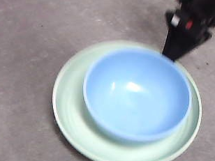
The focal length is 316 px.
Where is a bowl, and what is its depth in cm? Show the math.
Location: (134, 95)
Opposite edges: (84, 95), (190, 95)
Apparent size = 190 - 84 = 106 px
Real size: about 14.7 cm
Distance from the camera = focal length * real size / apparent size = 316 * 14.7 / 106 = 43.8 cm
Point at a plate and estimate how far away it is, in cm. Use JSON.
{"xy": [75, 123], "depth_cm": 43.9}
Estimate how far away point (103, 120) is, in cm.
43.9
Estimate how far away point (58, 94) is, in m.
0.45
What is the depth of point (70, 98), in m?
0.46
